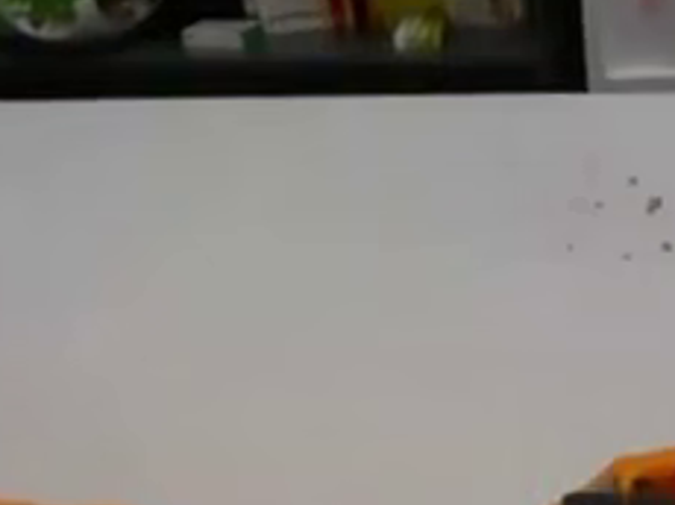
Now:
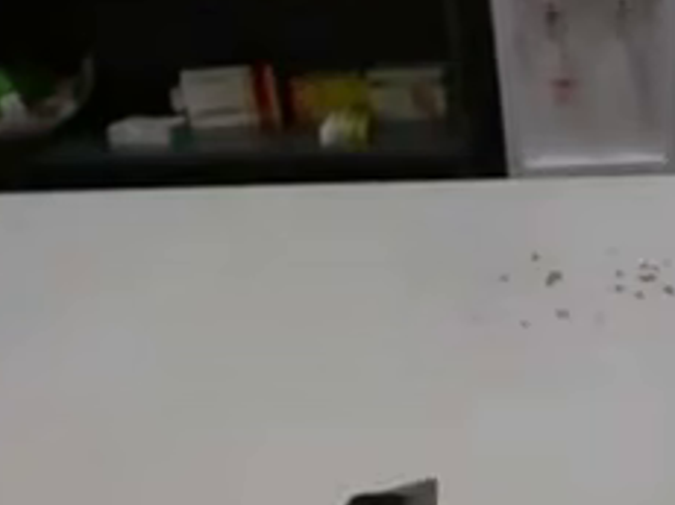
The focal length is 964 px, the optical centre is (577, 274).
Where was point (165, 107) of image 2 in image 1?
[238, 10]
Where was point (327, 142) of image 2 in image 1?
[400, 49]
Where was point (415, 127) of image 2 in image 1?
[491, 34]
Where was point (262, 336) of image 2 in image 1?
[333, 262]
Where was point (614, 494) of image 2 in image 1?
out of view
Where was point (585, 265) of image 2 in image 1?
out of view
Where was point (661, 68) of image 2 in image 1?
out of view
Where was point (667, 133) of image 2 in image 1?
out of view
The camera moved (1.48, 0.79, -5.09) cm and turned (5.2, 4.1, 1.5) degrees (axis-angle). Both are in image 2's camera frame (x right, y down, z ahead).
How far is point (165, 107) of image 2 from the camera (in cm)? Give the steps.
Match in image 1: (238, 10)
Lens distortion: small
Without the rotation = (238, 10) rotated by (-5.2, -4.1, -1.5) degrees = (160, 106)
Parallax in x = 160 - 165 = -5 px, too small to triangulate
Depth ≈ 200.4 cm
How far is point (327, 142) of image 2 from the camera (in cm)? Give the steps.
Match in image 1: (400, 49)
Lens distortion: small
Without the rotation = (400, 49) rotated by (-5.2, -4.1, -1.5) degrees = (326, 142)
Parallax in x = 326 - 327 = -1 px, too small to triangulate
Depth ≈ 174.3 cm
